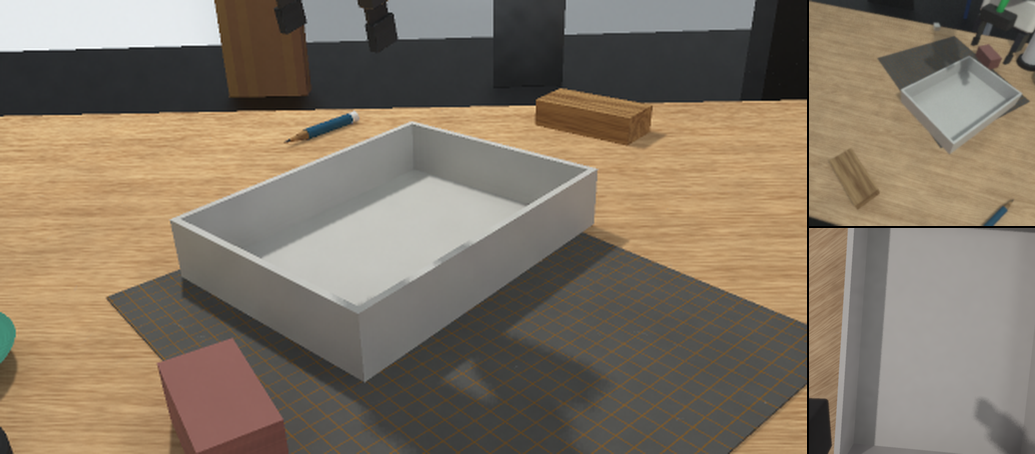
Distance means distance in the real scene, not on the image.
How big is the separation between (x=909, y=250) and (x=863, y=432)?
0.23m

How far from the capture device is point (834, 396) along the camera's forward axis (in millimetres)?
290

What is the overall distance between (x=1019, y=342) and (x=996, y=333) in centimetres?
3.0

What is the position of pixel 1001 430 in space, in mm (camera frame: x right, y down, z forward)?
(100, 112, 286)

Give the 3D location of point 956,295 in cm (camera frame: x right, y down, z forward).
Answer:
(4.2, -5.5, 27.7)

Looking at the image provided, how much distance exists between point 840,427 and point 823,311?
0.14m

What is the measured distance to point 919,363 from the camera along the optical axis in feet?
0.93

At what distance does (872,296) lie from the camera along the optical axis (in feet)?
0.91

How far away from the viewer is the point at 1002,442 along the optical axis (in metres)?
0.29

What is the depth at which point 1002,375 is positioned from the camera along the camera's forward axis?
0.28 m

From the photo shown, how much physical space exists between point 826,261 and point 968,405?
251 millimetres

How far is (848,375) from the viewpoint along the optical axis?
245 millimetres

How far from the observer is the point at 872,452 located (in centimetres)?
27.2

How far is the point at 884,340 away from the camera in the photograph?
28.1 cm

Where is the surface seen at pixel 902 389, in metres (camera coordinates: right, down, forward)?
(-0.025, 0.060, 0.284)

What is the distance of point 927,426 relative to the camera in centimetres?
28.6
